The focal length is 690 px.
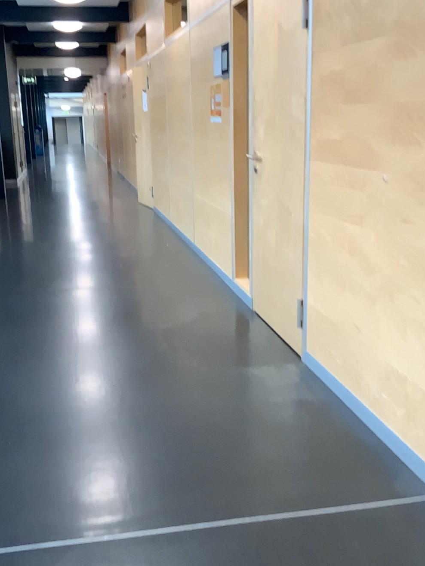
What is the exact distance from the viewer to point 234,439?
2.85 metres

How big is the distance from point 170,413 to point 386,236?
4.05 ft

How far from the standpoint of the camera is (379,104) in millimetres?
2632

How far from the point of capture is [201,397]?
10.8 ft

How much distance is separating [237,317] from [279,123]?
1367mm

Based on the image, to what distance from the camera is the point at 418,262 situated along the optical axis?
244 cm

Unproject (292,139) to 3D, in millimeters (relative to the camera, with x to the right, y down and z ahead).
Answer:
(424, -761, 3654)

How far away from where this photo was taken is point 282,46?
12.5 feet

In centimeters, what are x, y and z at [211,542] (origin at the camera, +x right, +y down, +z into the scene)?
(0, 81, 215)

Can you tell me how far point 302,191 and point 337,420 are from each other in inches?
47.9

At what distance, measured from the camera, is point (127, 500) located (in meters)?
2.39

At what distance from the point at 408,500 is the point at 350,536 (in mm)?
305

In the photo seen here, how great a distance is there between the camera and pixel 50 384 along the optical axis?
3442 mm

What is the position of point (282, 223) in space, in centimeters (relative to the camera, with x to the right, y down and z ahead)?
(40, -34, 394)

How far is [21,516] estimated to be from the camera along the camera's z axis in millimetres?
2289

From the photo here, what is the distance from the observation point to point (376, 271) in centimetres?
278

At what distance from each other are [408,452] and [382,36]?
61.3 inches

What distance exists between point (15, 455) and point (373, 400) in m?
1.48
